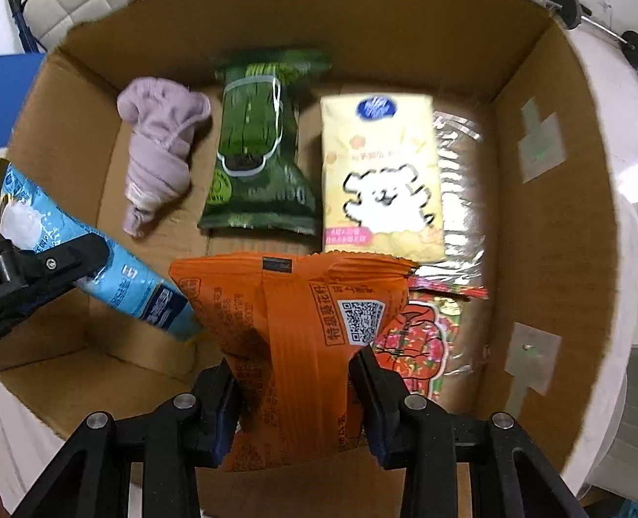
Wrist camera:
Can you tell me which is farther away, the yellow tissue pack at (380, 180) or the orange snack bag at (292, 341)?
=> The yellow tissue pack
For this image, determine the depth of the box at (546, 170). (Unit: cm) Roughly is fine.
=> 12 cm
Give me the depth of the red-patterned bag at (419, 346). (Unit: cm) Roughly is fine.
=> 15 cm
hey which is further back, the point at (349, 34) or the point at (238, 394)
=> The point at (349, 34)
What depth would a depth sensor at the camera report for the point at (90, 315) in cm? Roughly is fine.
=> 20 cm
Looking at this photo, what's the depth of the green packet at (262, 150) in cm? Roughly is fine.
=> 15 cm
